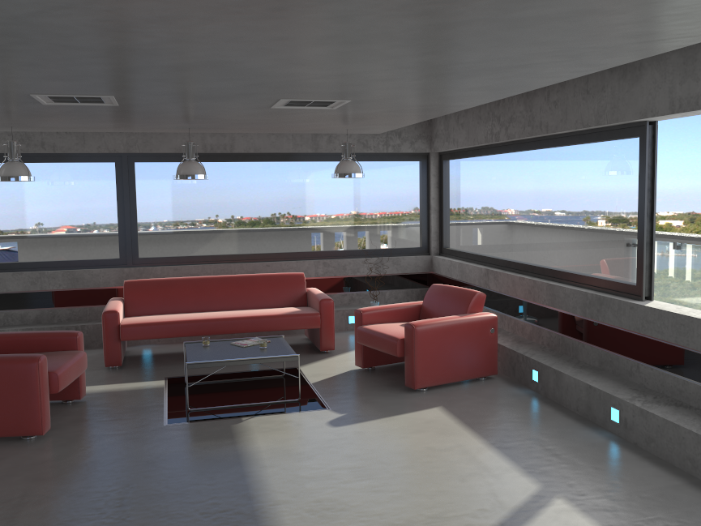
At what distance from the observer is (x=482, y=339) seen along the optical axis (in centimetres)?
714

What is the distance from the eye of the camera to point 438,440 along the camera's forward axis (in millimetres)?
5531

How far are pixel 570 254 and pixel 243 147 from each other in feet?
15.3

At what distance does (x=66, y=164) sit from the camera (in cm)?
931

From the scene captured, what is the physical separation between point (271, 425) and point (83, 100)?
3.00 meters

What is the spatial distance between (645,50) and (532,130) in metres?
3.70

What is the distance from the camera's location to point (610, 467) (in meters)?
4.93

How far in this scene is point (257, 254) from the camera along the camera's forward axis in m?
9.96

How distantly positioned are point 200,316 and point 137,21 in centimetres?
553

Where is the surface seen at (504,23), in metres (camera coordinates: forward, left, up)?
(3.11, -0.67, 1.04)

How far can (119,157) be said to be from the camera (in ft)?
30.9

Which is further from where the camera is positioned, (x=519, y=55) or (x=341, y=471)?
(x=341, y=471)

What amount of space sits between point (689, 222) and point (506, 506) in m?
18.1

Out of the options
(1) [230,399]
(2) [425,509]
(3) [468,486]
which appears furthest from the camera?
(1) [230,399]

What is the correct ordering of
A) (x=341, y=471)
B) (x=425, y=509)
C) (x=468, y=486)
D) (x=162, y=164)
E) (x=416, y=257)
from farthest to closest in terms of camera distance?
1. (x=416, y=257)
2. (x=162, y=164)
3. (x=341, y=471)
4. (x=468, y=486)
5. (x=425, y=509)

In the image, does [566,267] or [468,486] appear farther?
[566,267]

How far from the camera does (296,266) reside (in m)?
10.0

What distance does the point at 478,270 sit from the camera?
8905 millimetres

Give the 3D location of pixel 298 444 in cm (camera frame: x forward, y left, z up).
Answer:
(551, 40, -139)

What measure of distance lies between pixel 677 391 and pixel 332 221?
5.74m

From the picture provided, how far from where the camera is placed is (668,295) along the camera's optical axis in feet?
30.0

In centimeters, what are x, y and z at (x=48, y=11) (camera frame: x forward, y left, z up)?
(284, 118, 99)

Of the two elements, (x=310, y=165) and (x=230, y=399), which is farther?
(x=310, y=165)
